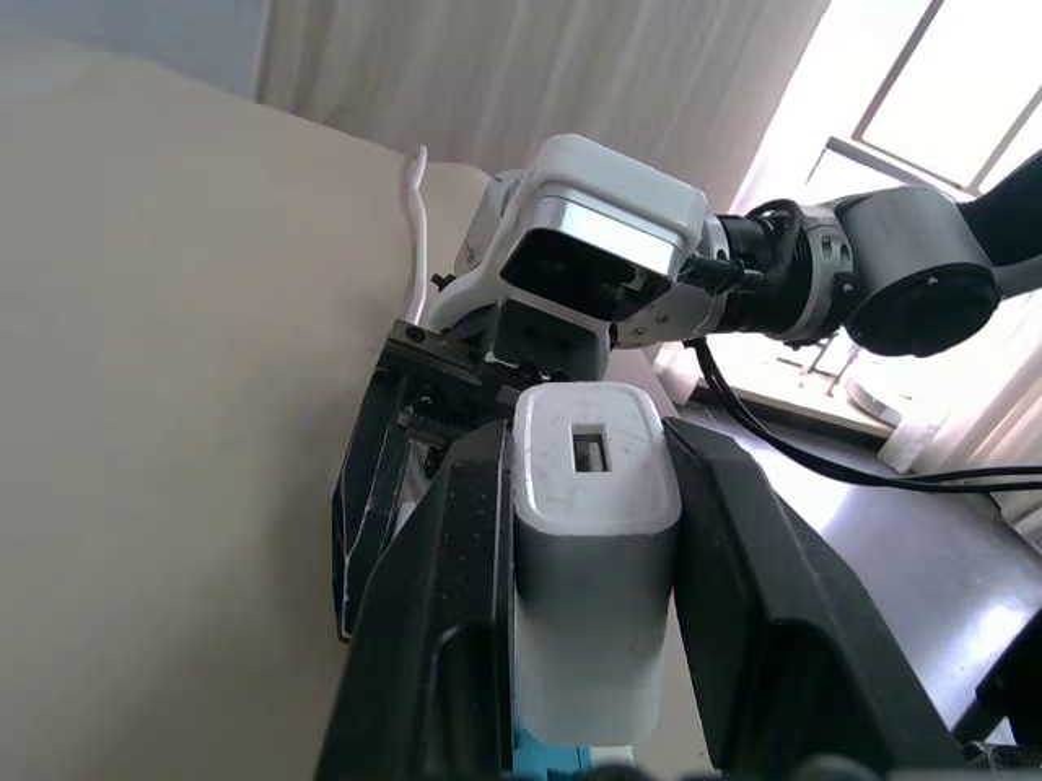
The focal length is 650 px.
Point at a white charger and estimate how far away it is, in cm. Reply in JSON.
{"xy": [590, 578], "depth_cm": 8.1}
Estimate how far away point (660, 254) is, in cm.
15.4
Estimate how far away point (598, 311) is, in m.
0.183
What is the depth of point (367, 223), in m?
0.432
